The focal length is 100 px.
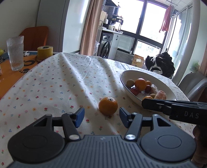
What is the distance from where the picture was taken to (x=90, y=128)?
0.162 metres

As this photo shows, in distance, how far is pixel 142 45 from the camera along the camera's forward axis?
2467 millimetres

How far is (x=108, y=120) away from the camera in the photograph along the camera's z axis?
182 mm

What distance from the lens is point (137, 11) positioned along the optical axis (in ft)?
6.599

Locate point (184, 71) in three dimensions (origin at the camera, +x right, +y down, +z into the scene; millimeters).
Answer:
(1124, -198, 953)

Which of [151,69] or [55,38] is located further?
[151,69]

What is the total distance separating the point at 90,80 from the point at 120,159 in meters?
0.266

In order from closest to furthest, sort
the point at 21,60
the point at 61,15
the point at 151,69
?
the point at 21,60 → the point at 61,15 → the point at 151,69

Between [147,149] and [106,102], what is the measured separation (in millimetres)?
145

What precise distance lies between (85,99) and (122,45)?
112.68 inches

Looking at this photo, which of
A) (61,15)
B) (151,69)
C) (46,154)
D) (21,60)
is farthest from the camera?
(151,69)

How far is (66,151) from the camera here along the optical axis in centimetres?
4.4

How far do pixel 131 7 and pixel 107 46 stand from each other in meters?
1.672

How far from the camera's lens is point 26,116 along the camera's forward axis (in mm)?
136

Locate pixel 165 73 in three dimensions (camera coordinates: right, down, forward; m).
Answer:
(0.816, -0.160, 1.035)

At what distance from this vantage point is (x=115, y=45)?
2.426m

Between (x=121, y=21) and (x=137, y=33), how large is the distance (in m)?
0.596

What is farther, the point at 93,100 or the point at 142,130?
the point at 93,100

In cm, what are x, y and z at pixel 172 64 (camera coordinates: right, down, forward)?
(91.9, -28.2, 99.3)

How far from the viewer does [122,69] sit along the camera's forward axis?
43.6cm

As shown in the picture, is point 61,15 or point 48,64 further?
point 61,15

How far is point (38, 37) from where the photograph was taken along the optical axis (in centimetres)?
73.9

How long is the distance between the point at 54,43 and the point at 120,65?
0.757 meters
